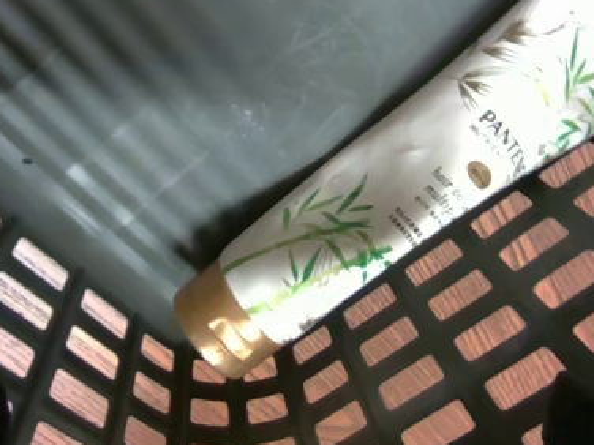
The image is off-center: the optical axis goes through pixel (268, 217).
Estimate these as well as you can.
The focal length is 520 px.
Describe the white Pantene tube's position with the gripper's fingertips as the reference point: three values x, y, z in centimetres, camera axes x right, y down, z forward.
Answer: (10.3, -8.2, 9.7)
